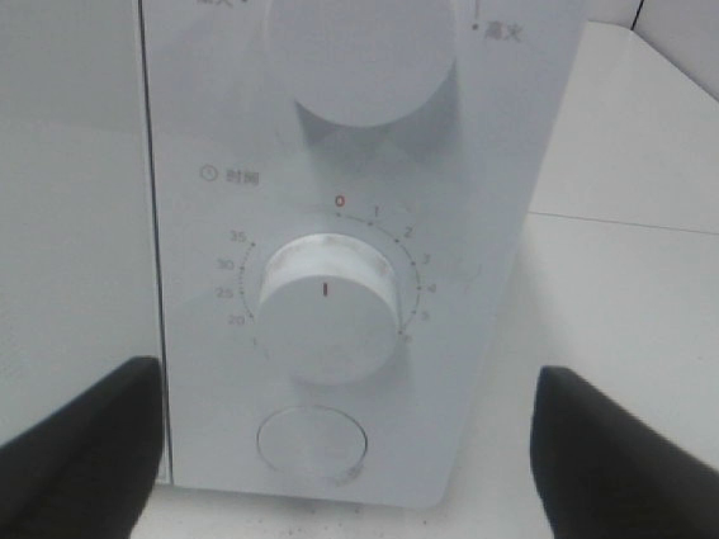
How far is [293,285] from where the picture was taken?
149 mm

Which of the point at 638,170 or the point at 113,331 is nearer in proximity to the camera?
the point at 113,331

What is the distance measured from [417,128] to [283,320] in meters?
0.056

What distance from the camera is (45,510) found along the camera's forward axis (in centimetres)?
7.9

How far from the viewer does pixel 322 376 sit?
16.6 centimetres

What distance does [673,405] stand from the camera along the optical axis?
307 millimetres

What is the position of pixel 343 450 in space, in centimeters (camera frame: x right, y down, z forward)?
(-0.5, 5.8, 20.8)

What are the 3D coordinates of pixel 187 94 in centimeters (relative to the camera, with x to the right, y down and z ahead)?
(-3.8, -3.8, 13.8)

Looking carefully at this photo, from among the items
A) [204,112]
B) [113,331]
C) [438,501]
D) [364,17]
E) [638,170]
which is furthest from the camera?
[638,170]

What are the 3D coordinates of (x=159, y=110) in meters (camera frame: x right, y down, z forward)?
(-0.045, -0.035, 0.140)

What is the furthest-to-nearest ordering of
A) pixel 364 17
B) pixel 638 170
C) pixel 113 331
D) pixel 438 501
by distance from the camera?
pixel 638 170 → pixel 438 501 → pixel 113 331 → pixel 364 17

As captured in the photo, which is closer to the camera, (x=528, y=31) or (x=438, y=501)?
(x=528, y=31)

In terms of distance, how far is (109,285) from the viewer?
0.544 ft

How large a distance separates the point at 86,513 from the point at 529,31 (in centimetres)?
11.7

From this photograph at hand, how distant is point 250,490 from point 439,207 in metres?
0.123

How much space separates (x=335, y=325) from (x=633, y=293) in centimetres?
27.9

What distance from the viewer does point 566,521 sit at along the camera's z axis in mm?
111

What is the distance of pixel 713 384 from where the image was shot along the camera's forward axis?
32.4cm

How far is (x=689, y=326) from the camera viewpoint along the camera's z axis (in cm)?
36.0

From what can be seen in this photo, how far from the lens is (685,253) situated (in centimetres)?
42.5

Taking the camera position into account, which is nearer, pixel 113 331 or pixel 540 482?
pixel 540 482

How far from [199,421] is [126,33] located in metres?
0.116

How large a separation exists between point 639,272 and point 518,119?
0.295 m
